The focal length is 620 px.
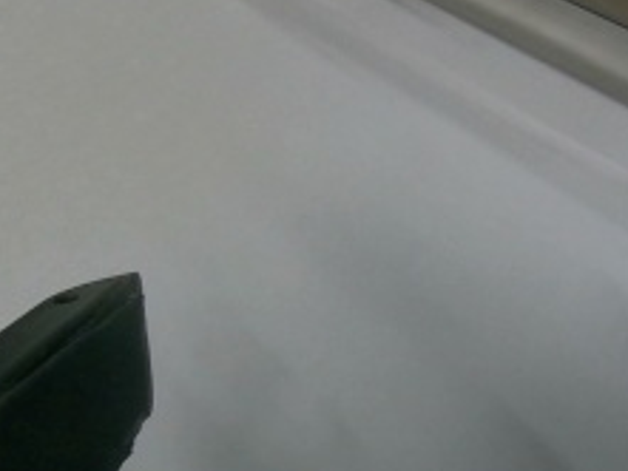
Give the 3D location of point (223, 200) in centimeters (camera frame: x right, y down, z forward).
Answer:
(-2.3, -0.9, 16.6)

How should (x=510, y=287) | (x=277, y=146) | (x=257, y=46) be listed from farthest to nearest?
(x=257, y=46) > (x=277, y=146) > (x=510, y=287)

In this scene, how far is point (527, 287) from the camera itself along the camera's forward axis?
14.2cm

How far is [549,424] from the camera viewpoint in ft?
0.402

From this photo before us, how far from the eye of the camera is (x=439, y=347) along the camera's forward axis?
13.5 cm

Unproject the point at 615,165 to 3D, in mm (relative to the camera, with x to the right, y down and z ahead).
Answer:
(82, -19, 160)

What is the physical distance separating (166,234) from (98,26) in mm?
91

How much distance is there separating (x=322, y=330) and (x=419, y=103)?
77 millimetres

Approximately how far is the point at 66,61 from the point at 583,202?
0.527ft

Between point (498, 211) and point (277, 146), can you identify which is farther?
point (277, 146)

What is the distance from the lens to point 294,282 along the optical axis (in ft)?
0.489

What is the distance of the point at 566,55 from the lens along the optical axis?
187mm

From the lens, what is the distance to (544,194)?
0.157 m

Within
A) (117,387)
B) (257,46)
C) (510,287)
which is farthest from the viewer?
(257,46)

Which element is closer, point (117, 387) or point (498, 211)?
point (117, 387)

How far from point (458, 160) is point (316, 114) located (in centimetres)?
4.3

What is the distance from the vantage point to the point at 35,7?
0.221 meters

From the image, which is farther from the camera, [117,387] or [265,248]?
[265,248]

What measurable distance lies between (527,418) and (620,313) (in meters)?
0.035

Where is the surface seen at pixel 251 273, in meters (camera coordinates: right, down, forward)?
(-0.015, 0.009, 0.152)

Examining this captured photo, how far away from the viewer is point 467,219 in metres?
0.155

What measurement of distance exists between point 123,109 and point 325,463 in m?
0.120

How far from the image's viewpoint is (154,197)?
0.552 ft
